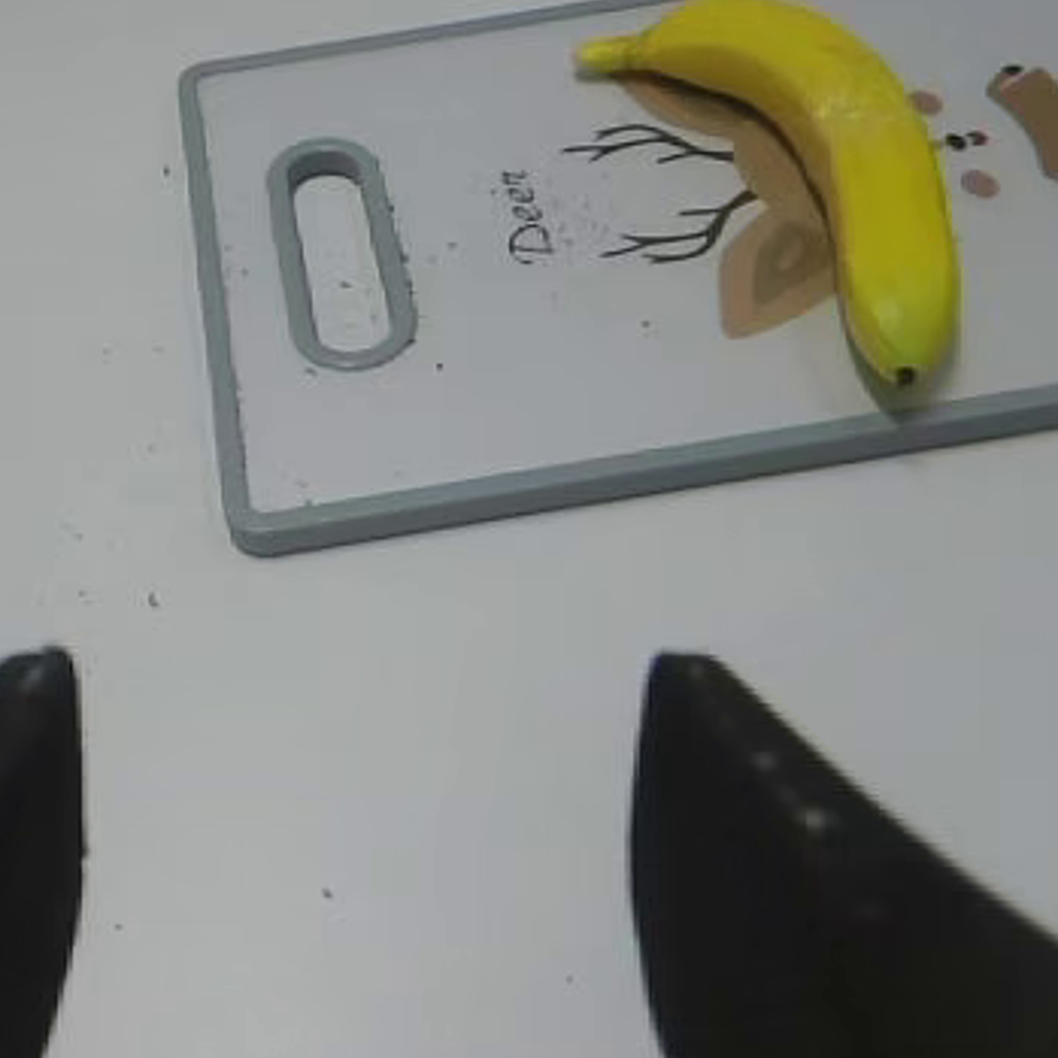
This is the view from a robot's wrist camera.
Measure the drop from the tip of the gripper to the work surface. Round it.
9 inches.
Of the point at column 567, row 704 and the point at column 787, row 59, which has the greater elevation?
The point at column 787, row 59.
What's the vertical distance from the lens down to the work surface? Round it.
14 inches.
